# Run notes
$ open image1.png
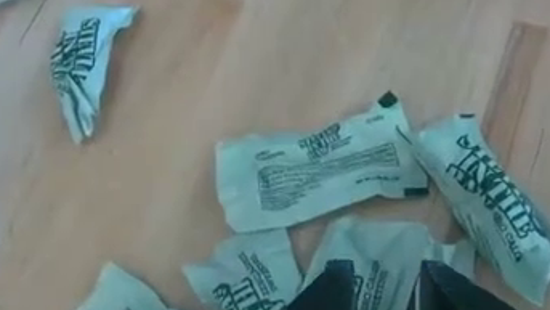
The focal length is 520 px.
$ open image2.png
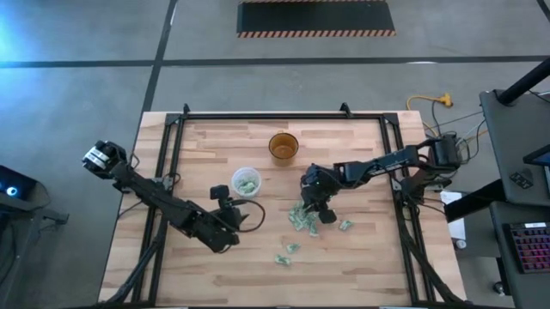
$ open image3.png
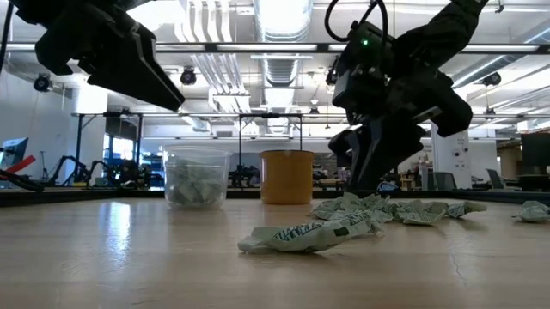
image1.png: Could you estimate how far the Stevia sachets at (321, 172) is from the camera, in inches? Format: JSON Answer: {"result_in": 5.7}
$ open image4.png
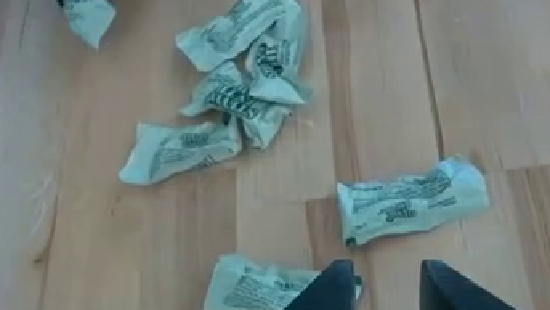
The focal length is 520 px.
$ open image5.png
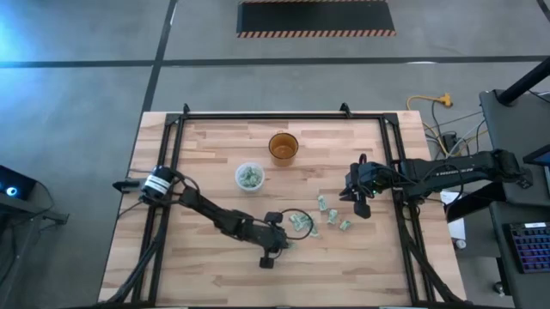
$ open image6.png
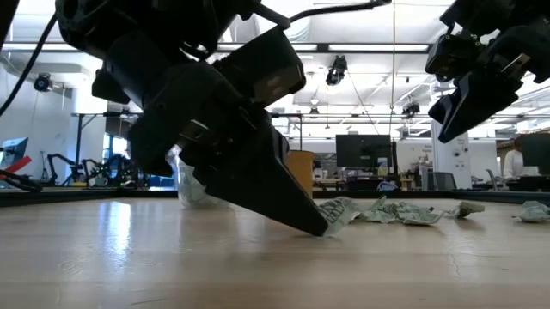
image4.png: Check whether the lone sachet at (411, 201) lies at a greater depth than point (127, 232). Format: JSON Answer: {"result": false}
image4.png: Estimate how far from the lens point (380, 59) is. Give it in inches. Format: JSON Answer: {"result_in": 9.3}
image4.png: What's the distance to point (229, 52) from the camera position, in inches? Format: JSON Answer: {"result_in": 10.0}
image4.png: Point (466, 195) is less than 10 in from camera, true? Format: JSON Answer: {"result": true}
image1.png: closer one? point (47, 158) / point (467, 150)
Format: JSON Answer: {"result": "point (467, 150)"}
